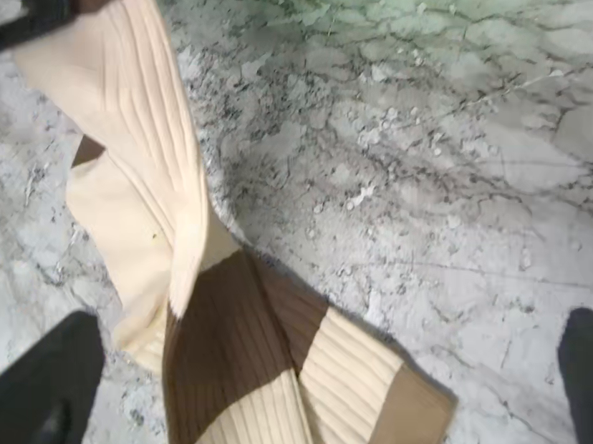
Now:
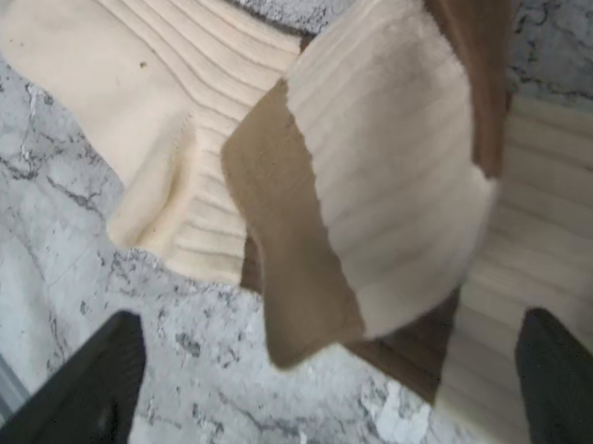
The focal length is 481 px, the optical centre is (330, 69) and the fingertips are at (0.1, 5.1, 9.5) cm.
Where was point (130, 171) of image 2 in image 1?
[129, 298]
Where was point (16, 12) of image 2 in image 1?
[83, 181]
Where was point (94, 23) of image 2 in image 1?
[133, 201]
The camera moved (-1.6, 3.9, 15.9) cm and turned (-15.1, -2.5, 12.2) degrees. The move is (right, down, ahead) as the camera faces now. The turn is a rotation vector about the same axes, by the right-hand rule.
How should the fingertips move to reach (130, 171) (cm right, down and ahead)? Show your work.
Match in image 1: (129, 298)
Lens distortion: small, but non-square pixels can throw off triangulation
Estimated depth ≈ 18.4 cm
Right of the camera ≈ -7.6 cm
Down from the camera ≈ 3.6 cm
From the fingertips = (right, down, depth) − fingertips = (-7.6, 3.6, 18.4) − (0.1, 5.1, 9.5) = (-7.7, -1.5, 8.9) cm
Between the fingers? no
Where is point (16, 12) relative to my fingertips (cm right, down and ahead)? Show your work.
Match in image 1: (83, 181)
Lens distortion: small
Without the rotation = (83, 181) rotated by (15.1, 2.5, -12.2) degrees = (132, 97)
Parallax in x = 132 − 16 = 116 px
Pixels from centre = 132 − 330 = -198 px
Depth = (focal length × move right − pixels from centre × move ahead) / parallax = (481 × (-1.6) − (-198) × 15.9) / 116 = (-769.6 − (-3148.2)) / 116 = 2378.6 / 116 = 20.5 cm
Right of the camera = (x − centre x) × depth / focal length = (16 − 330) × 20.5 / 481 = -13.4 cm
Down from the camera = (y − centre y) × depth / focal length = (12 − 69) × 20.5 / 481 = -2.4 cm
From the fingertips = (right, down, depth) − fingertips = (-13.4, -2.4, 20.5) − (0.1, 5.1, 9.5) = (-13.5, -7.5, 11.0) cm
Between the fingers? no
